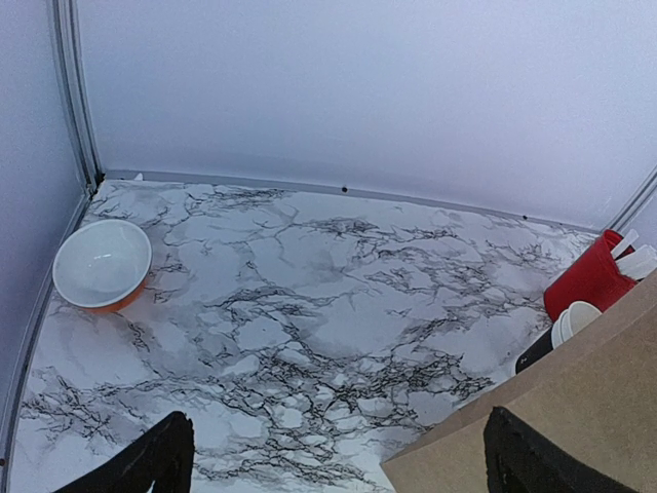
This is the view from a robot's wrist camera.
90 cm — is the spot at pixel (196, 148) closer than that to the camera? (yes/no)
Yes.
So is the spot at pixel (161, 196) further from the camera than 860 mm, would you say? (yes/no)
No.
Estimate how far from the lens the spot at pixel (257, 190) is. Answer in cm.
51.2 cm.
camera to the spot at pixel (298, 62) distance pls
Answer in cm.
41.3 cm.
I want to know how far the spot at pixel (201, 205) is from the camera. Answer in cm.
46.6 cm.
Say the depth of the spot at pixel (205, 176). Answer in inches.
20.5 in.
